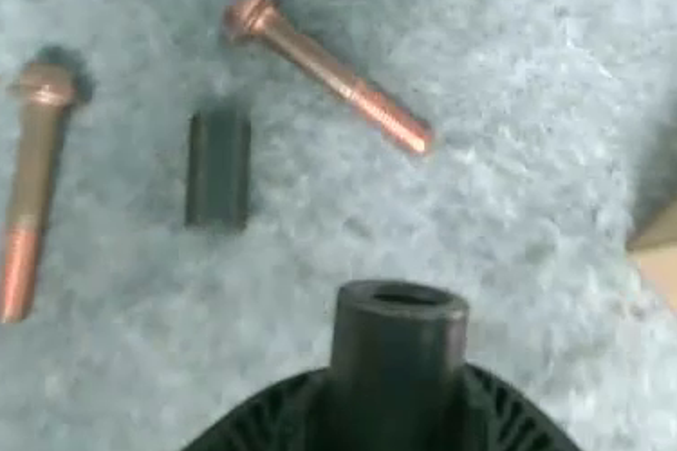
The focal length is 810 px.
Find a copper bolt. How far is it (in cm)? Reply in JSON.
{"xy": [251, 18], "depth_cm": 24.2}
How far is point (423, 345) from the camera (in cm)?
11.3
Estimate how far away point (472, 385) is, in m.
0.121
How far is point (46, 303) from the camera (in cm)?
23.0
